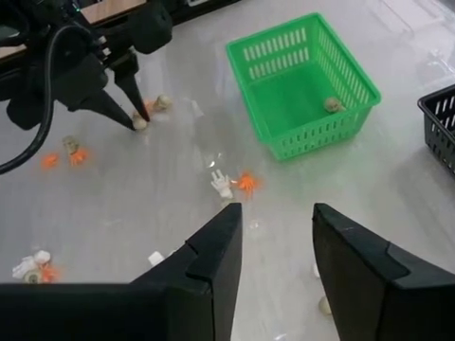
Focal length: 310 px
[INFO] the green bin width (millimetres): 113
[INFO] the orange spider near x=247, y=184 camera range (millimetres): 312
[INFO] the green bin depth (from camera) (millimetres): 381
